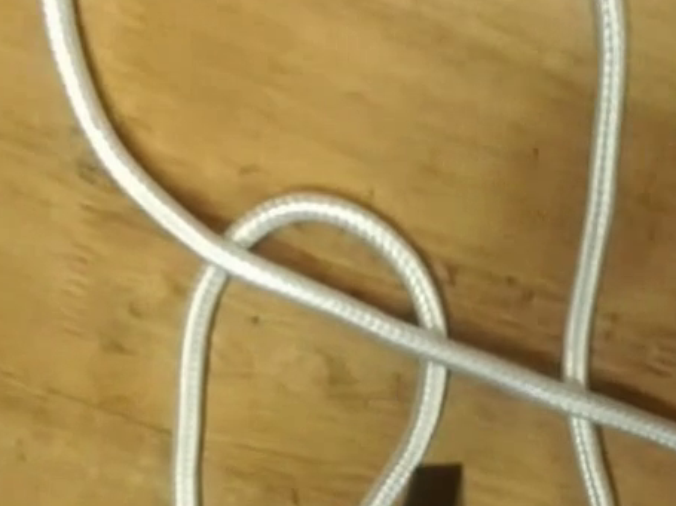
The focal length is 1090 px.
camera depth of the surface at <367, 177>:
0.237 m
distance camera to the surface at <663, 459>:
0.238 m
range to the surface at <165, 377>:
0.271 m
